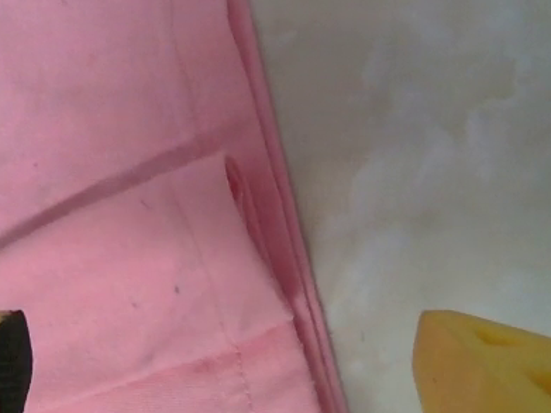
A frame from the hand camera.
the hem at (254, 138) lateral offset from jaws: right 1 cm
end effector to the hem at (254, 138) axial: 7 cm
